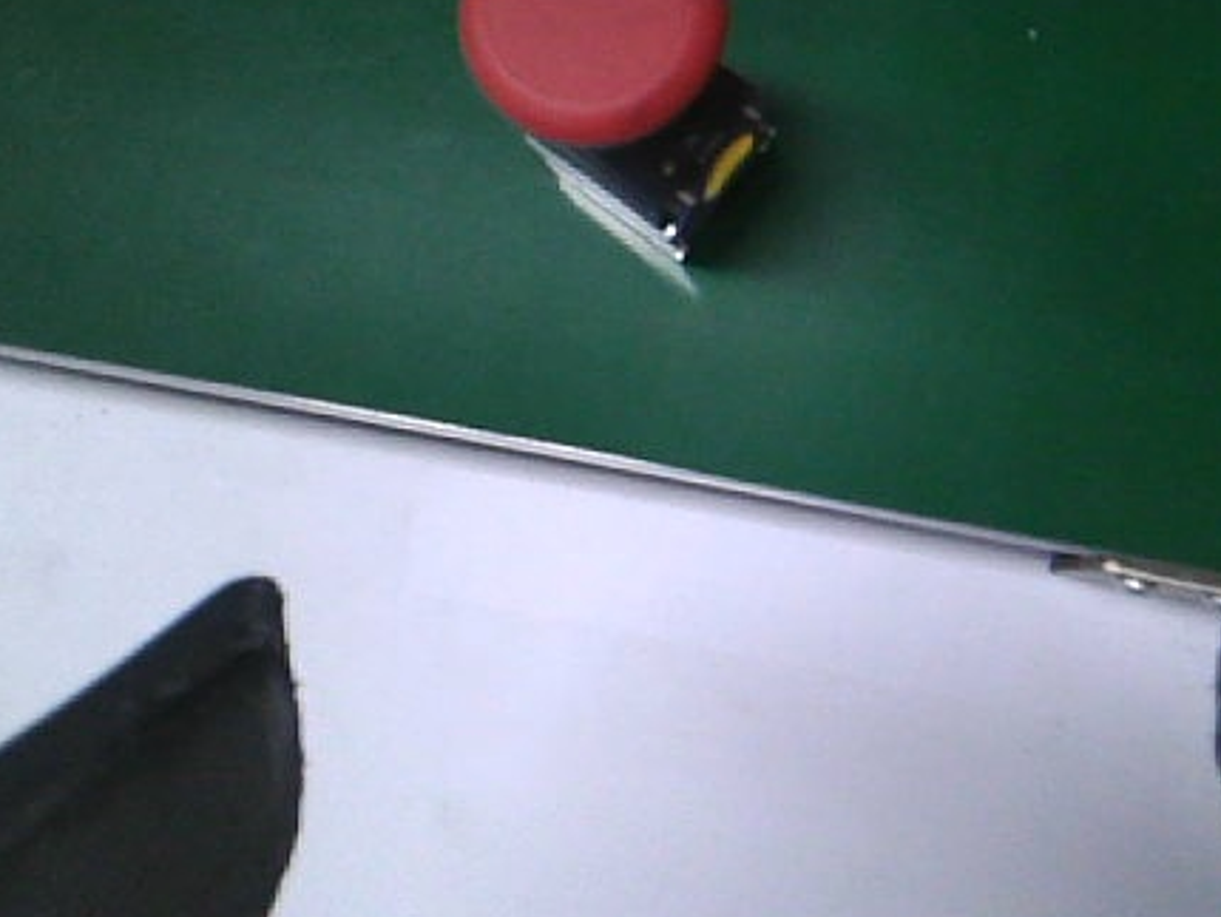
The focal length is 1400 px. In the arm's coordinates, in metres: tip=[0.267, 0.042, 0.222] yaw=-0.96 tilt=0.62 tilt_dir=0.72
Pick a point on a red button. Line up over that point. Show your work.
Red button: at (594, 1)
Spot straight below the gripper: (852, 663)
Gap right in the picture ≈ -0.028 m
Gap up in the picture ≈ 0.092 m
Picture right, in the arm's axes = (cos(yaw), sin(yaw)) = (cos(-0.96), sin(-0.96)) = (0.574, -0.819)
Picture up, in the arm's axes = (-sin(yaw), cos(yaw)) = (0.819, 0.574)
Move = gap right × picture right + gap up × picture up = -0.028 × (0.574, -0.819) + 0.092 × (0.819, 0.574) = (0.059, 0.076) m
Target = tip + move = (0.267, 0.042) + (0.059, 0.076) = (0.326, 0.118) m
Distance to move = √(0.059² + 0.076²) = 0.096 m
Lined up to begin with (within 0.02 m)? 0.096 ≥ 0.02, so no
